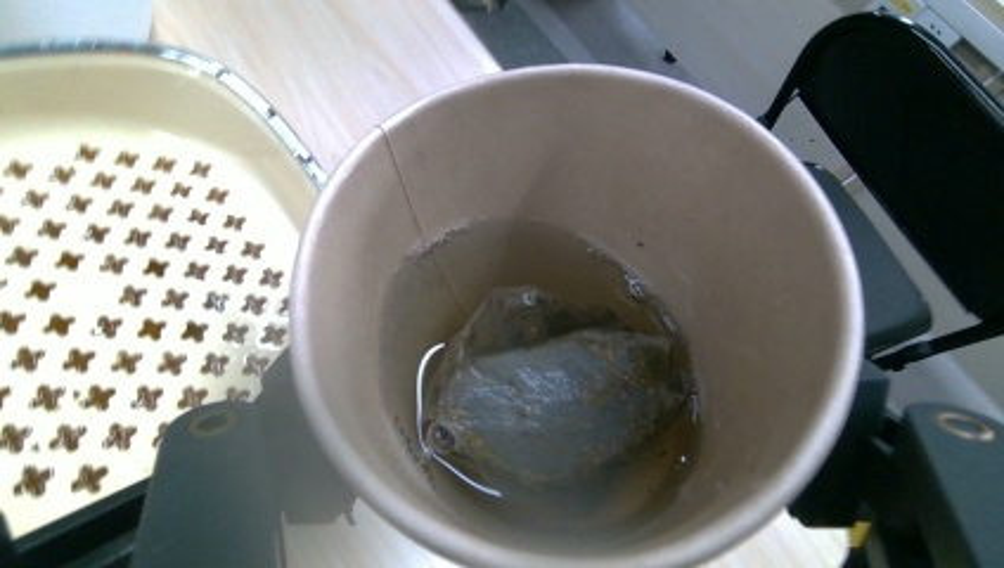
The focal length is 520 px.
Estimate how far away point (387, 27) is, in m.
0.424
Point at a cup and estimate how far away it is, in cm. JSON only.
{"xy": [597, 152], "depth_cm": 9.7}
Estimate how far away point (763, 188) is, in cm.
8.0
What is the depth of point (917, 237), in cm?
69.4
